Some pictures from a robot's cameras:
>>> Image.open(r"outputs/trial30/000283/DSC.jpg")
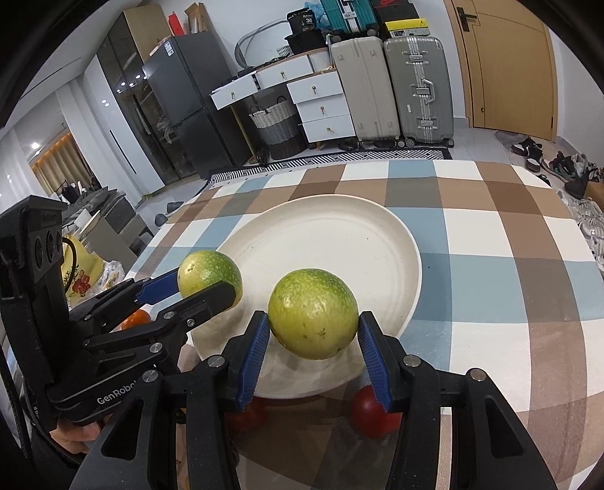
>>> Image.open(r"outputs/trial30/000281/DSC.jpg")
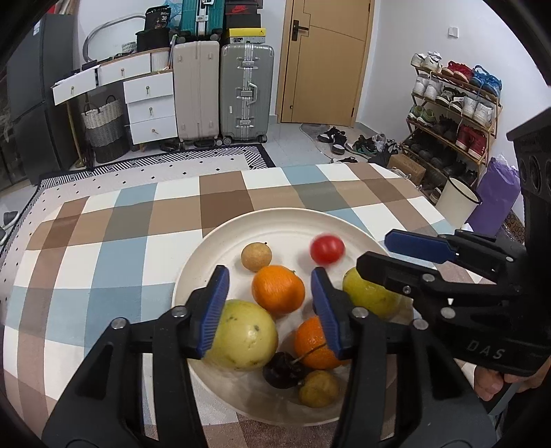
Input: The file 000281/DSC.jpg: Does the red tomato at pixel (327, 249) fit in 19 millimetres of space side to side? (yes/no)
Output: no
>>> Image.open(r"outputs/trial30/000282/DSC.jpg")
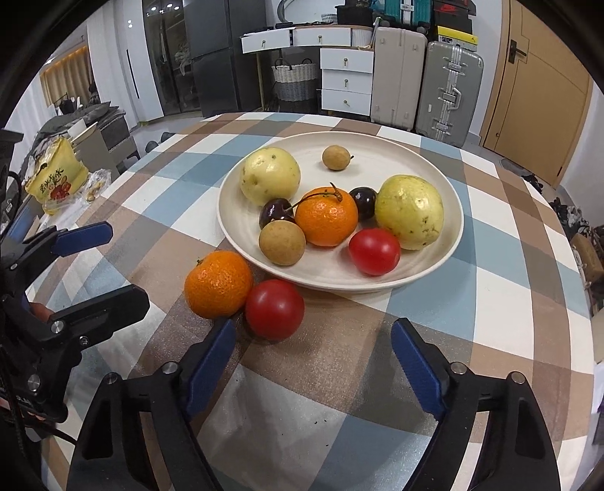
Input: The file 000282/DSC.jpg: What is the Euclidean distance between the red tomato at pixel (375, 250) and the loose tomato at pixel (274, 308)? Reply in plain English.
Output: Around 71 millimetres.
